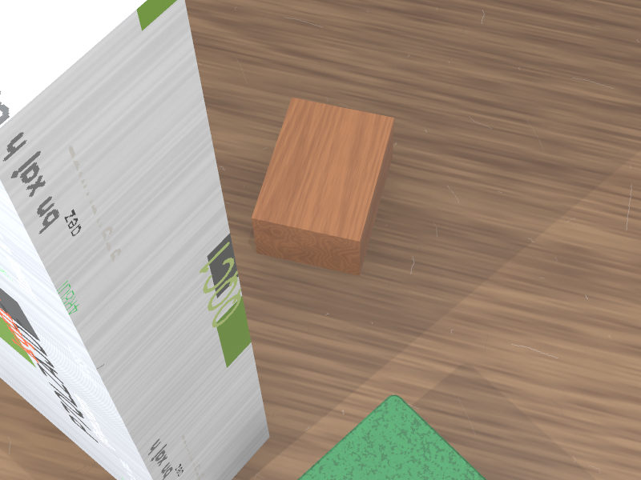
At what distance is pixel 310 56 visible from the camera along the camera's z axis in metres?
0.602

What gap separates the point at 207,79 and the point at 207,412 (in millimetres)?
230

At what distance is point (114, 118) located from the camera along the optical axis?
0.258m

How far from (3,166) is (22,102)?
1.5 cm

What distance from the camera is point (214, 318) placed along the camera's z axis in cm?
37.2

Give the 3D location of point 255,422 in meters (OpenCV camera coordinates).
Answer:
(-0.026, 0.075, 0.474)

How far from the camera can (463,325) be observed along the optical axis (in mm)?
526

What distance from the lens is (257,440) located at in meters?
0.490

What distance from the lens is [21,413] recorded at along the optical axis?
1.676 ft

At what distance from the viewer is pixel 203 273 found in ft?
1.132

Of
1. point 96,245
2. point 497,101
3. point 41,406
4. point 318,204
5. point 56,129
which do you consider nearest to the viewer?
point 56,129

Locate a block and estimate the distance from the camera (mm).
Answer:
[324, 186], 524 mm

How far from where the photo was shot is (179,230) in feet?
1.035

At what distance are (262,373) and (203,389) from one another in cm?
11.6

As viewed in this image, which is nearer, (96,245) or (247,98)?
(96,245)

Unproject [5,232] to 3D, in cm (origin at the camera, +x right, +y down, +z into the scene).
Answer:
(-7.4, -0.2, 27.2)

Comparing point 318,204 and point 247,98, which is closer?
point 318,204

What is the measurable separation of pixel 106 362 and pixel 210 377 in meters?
0.078
